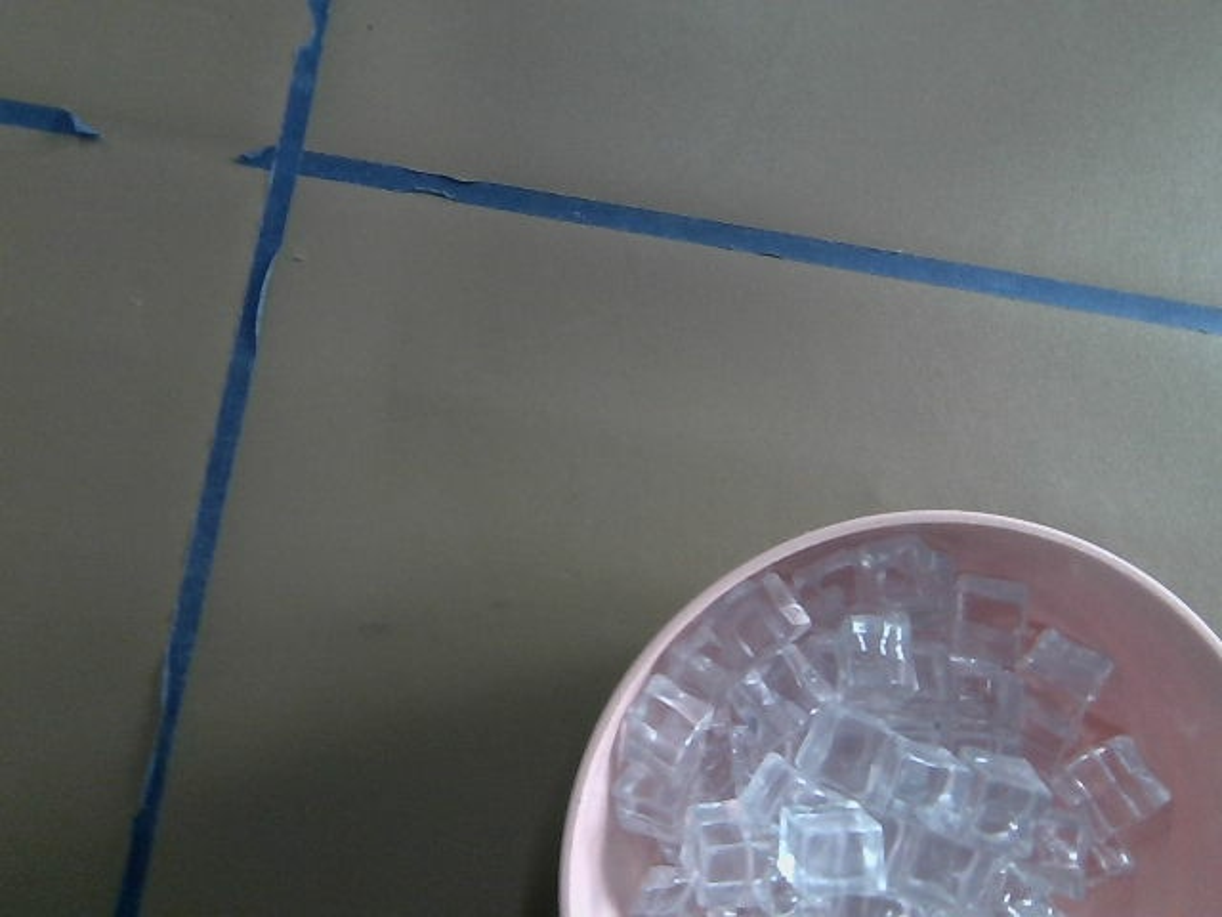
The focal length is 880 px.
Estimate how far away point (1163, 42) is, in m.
0.35
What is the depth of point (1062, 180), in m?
0.35
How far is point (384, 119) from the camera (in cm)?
34.6
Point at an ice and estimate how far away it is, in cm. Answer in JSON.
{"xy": [829, 851], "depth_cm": 26.9}
